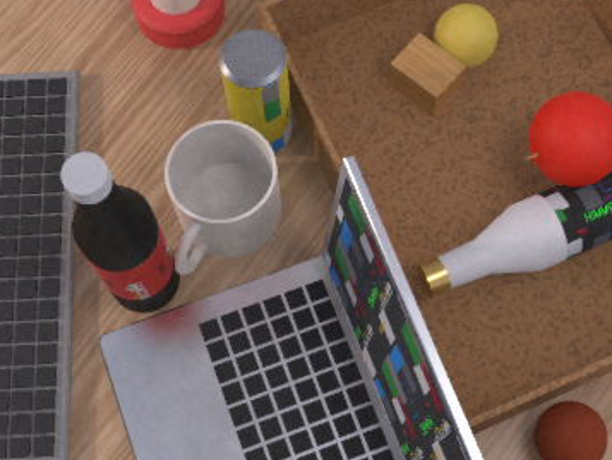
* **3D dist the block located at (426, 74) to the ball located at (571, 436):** 33.3 cm
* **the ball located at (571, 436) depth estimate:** 76.8 cm
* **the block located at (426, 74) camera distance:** 89.2 cm
